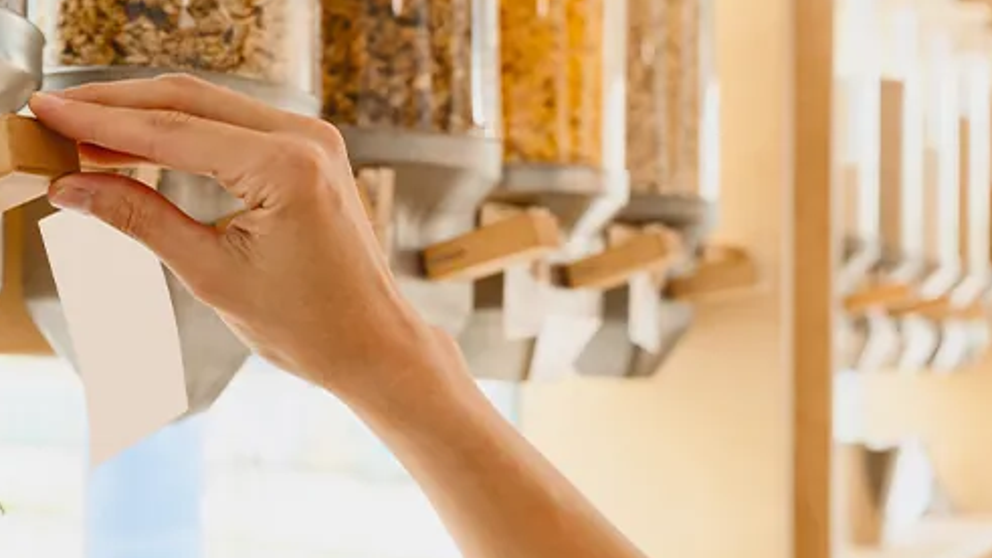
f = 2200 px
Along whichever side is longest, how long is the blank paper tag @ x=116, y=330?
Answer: ~11.4 cm.
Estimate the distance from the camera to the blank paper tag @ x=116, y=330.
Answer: ~109.1 cm.
